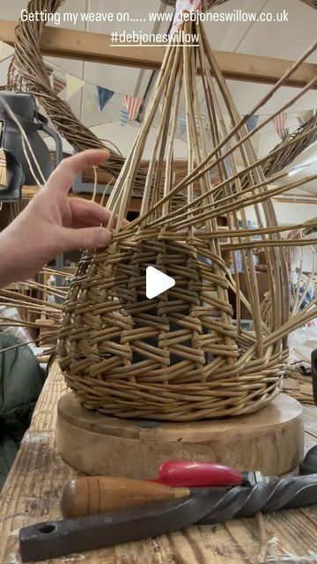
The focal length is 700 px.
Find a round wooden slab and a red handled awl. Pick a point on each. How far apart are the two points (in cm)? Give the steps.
Round wooden slab: at (180, 440), depth ≈ 79.8 cm
Red handled awl: at (200, 475), depth ≈ 73.7 cm
Gap across the image ≈ 3.0 cm
Depth gap = 79.8 - 73.7 = 6.1 cm
Distance = √(gap across the image² + depth gap²) = √(3.0² + 6.1²) = 6.8 cm
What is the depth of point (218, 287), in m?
0.86
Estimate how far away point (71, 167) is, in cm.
86.5
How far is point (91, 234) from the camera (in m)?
0.85
